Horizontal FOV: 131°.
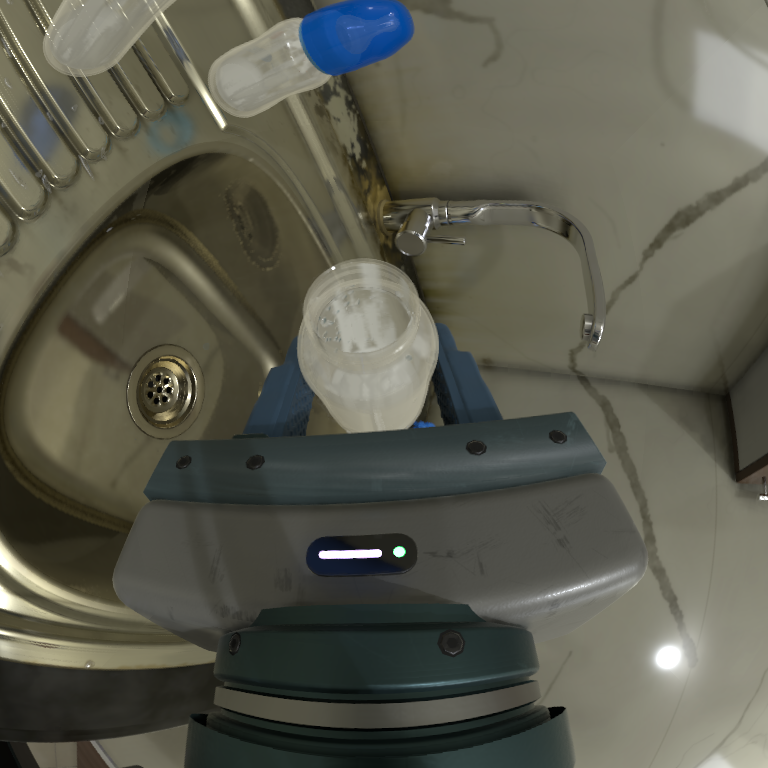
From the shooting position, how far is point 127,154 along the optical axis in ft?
0.38

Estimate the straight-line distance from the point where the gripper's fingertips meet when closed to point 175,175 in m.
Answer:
0.20

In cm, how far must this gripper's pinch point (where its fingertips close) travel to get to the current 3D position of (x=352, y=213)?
22.2

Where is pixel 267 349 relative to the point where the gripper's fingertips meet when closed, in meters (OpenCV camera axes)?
(-0.169, -0.033, 0.318)

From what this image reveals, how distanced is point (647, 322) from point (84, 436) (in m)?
0.76

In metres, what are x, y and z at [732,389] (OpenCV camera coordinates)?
(0.703, 0.011, 0.411)

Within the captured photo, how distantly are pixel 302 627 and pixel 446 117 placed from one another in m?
0.41

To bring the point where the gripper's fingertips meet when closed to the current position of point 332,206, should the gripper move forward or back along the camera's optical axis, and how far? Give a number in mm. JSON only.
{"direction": "forward", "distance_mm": 134}

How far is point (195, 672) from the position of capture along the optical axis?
6.52 inches

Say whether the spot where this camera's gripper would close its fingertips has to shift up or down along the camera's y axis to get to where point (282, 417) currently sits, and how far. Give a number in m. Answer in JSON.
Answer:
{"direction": "down", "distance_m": 0.030}

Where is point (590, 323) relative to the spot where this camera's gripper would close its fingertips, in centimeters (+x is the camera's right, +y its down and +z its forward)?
(16.0, -2.7, 5.1)

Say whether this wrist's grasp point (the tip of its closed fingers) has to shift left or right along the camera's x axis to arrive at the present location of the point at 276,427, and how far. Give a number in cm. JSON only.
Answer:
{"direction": "left", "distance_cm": 2.8}

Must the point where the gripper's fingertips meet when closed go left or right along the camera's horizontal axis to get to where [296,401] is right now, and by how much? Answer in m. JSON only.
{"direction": "left", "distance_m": 0.026}

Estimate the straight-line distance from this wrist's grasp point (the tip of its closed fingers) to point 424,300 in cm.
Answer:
41.5

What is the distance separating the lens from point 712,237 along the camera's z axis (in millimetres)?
242

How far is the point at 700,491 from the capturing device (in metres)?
0.39

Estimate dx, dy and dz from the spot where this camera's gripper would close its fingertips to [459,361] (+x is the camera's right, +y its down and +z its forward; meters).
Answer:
(0.035, 0.010, -0.038)

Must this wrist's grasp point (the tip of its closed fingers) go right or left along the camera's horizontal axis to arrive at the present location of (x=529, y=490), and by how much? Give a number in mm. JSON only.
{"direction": "right", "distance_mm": 35}

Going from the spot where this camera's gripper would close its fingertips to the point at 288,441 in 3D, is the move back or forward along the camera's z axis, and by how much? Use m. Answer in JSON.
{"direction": "back", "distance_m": 0.085}

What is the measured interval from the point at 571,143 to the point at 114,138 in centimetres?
39.1
